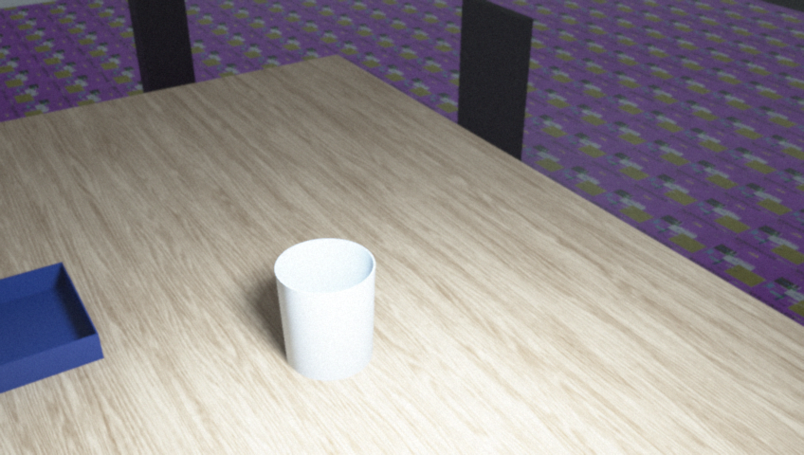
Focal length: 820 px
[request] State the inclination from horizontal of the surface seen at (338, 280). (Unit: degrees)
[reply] 88
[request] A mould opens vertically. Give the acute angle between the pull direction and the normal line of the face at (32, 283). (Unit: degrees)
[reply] 90
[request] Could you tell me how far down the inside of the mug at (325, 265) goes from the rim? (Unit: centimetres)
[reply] 10.2
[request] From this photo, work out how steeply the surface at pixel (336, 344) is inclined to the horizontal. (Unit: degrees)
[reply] 88
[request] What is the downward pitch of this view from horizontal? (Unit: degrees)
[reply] 31
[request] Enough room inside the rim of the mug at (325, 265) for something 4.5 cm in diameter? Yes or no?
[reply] yes
